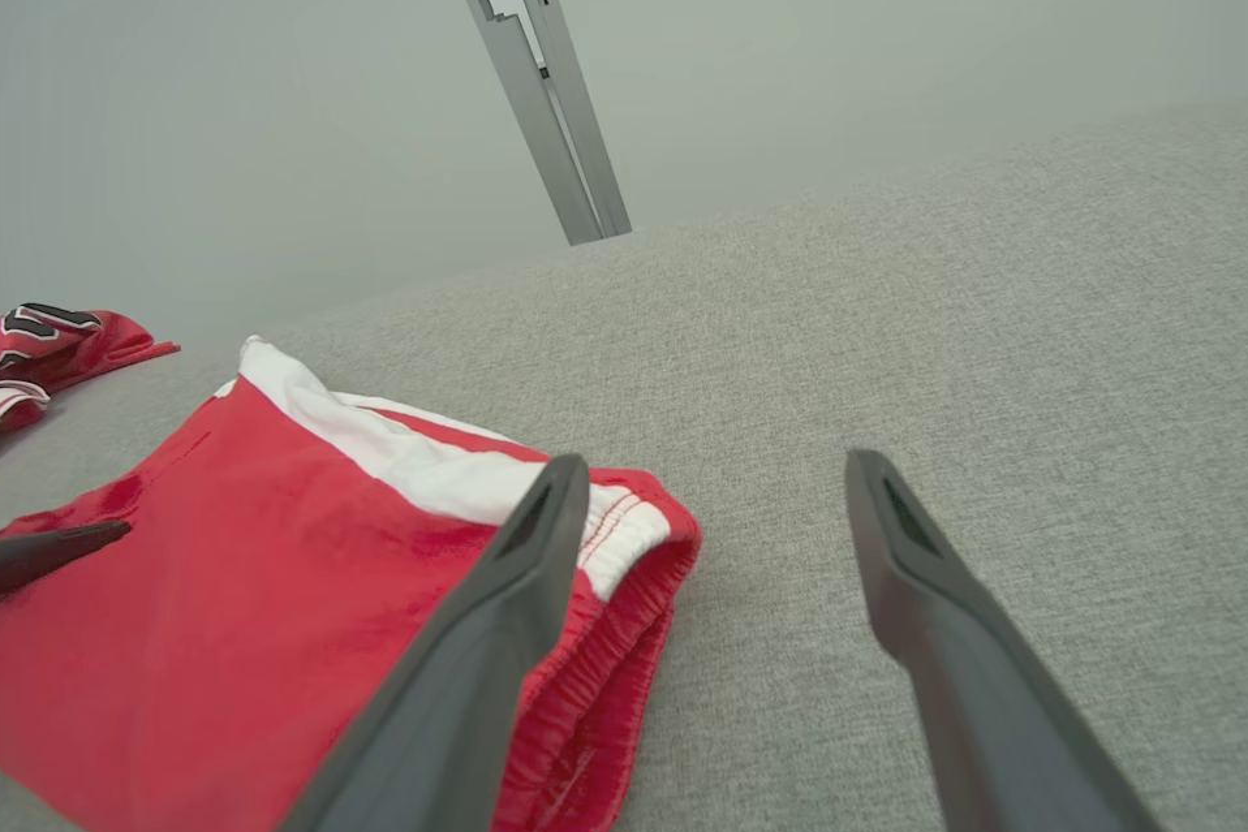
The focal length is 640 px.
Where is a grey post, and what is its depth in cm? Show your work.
Position in the image: (542, 97)
Opposite edges: (511, 105), (581, 75)
Apparent size = sqrt((581 - 511)**2 + (105 - 75)**2) = 76 px
Real size ~ 7.4 cm
Depth = focal length * real size / apparent size = 640 * 7.4 / 76 = 62.3 cm
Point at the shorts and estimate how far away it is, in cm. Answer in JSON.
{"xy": [250, 581], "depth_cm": 20.9}
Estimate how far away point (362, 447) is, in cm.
23.8
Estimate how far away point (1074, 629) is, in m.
0.160
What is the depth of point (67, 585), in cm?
24.7
